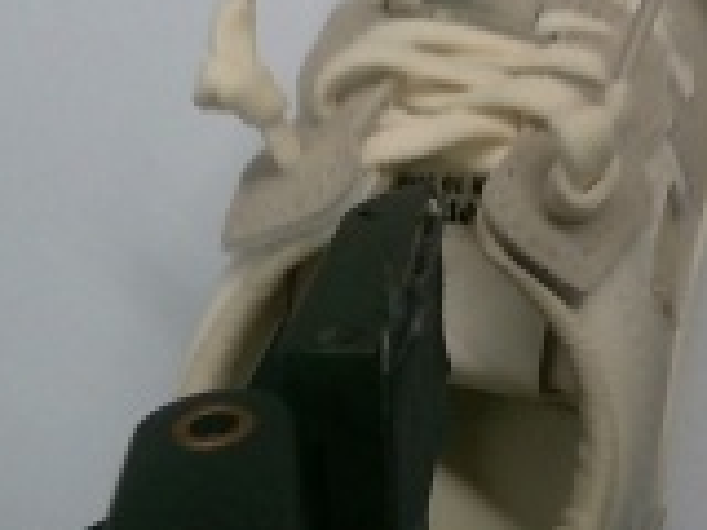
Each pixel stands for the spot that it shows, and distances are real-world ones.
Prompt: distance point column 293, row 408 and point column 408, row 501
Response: 1.2 cm

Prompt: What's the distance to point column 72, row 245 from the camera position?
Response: 20.7 cm

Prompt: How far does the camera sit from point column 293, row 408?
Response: 7.4 cm

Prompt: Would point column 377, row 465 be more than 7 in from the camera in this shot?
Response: no

